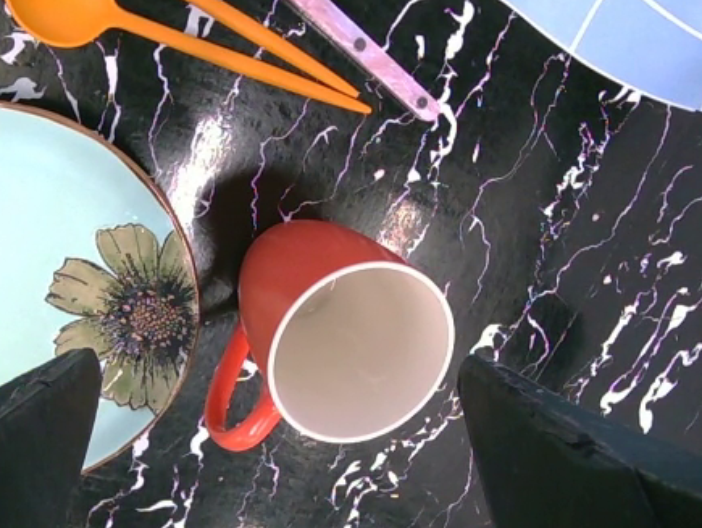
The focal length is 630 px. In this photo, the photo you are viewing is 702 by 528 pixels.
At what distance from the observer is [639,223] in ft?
1.410

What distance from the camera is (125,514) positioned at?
0.360 m

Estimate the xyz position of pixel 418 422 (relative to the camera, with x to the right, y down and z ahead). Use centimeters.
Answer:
(4.4, 10.5, 42.0)

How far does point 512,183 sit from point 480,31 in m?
0.089

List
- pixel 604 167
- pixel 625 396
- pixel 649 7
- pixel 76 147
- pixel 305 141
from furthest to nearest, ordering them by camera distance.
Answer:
1. pixel 625 396
2. pixel 604 167
3. pixel 649 7
4. pixel 305 141
5. pixel 76 147

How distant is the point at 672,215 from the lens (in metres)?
0.438

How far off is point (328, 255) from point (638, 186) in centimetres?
25.3

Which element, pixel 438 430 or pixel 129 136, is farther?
pixel 438 430

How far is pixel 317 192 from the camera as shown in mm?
337

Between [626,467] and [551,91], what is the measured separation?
32.0 cm

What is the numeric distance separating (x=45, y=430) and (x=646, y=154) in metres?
0.397

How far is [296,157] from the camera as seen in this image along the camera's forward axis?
32.6 cm

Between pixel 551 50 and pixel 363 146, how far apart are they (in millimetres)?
119

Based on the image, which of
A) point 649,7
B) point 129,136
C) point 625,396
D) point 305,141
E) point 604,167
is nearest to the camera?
point 129,136

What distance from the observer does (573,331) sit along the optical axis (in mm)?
442

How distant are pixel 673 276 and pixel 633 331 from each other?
4.6cm

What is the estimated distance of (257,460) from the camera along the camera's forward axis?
1.254 feet

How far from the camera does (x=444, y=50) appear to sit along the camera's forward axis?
0.337 meters

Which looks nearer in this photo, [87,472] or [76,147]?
[76,147]

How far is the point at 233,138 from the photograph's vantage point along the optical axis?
12.19 inches

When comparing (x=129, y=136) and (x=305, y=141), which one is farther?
(x=305, y=141)

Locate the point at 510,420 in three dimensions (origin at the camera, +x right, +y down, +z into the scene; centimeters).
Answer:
(3.0, 3.0, 12.2)

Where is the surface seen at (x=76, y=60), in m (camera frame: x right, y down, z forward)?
(-0.122, -0.091, 0.272)
